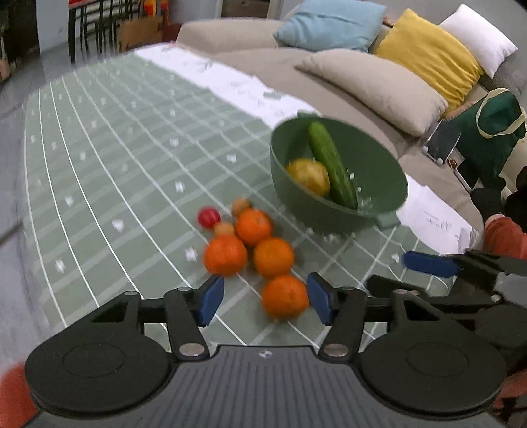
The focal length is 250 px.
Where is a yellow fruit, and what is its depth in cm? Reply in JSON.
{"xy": [310, 176], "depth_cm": 29.1}
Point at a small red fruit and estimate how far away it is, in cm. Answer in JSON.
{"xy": [208, 217], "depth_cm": 27.8}
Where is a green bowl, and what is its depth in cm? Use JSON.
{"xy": [316, 216], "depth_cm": 26.4}
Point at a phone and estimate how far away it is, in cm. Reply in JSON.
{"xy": [441, 145], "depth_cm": 50.1}
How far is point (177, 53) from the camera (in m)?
0.687
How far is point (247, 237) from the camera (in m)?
0.265
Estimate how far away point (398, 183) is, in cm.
30.6
